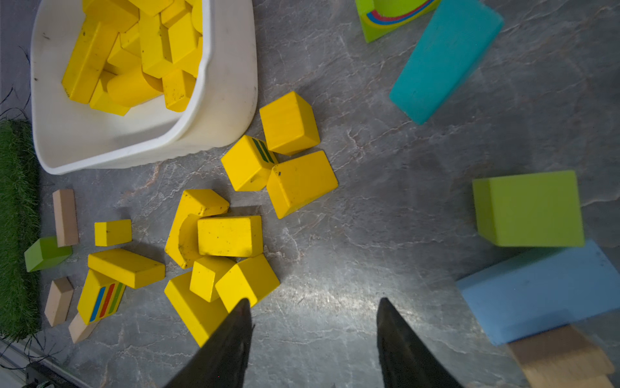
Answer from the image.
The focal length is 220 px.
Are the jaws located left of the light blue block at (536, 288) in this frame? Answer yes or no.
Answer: yes
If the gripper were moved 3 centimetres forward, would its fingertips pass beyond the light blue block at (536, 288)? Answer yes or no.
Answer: yes
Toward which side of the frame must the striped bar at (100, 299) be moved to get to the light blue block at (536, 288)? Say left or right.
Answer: right
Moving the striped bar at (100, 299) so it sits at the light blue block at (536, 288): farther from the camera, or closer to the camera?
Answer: closer
